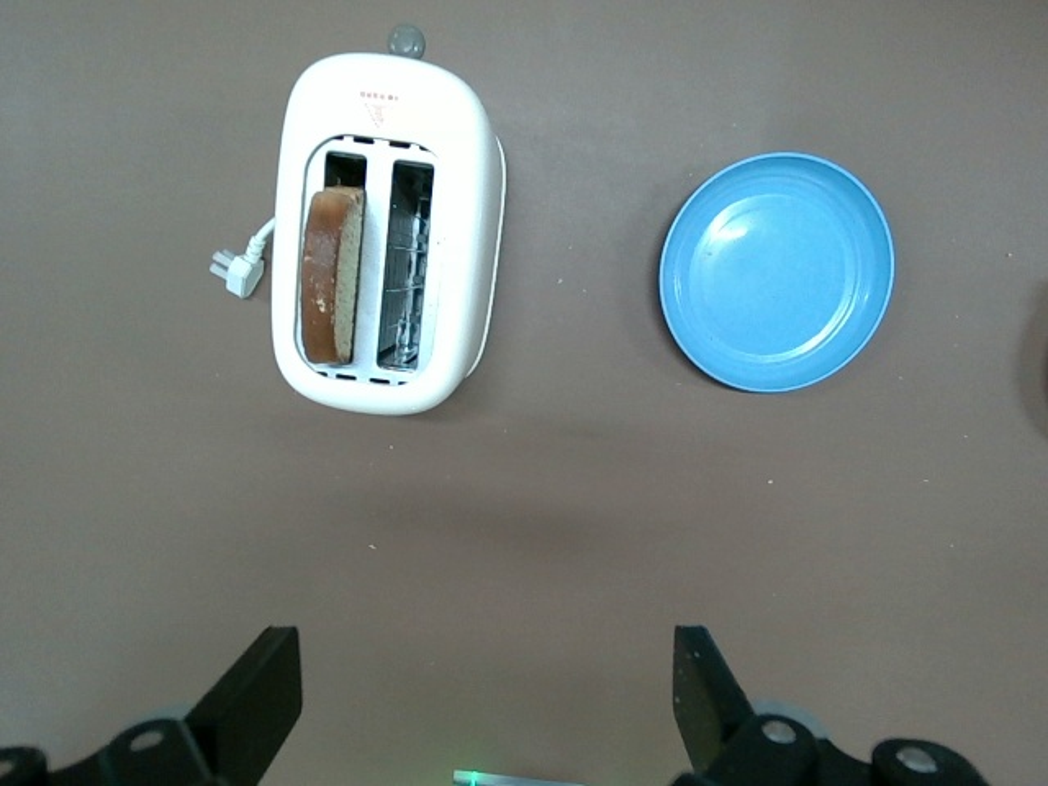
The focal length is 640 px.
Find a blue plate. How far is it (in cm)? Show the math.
Pixel: (776, 274)
Edges: (776, 153), (776, 390)
Apparent span = 390 - 153 = 237 px
True span ~ 19.8 cm
Depth = focal length * true span / apparent span = 640 * 19.8 / 237 = 53.5 cm
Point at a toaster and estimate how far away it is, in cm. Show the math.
Pixel: (390, 131)
Edges: (373, 413), (400, 57)
Apparent span = sqrt((400 - 373)**2 + (413 - 57)**2) = 357 px
True span ~ 21.8 cm
Depth = focal length * true span / apparent span = 640 * 21.8 / 357 = 39.1 cm
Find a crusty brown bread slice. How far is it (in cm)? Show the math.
Pixel: (336, 208)
Edges: (322, 363), (336, 186)
Apparent span = sqrt((336 - 322)**2 + (363 - 186)**2) = 178 px
True span ~ 10.0 cm
Depth = focal length * true span / apparent span = 640 * 10.0 / 178 = 36.0 cm
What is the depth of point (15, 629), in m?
0.622
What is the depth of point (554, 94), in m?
0.525
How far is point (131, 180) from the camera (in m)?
0.538
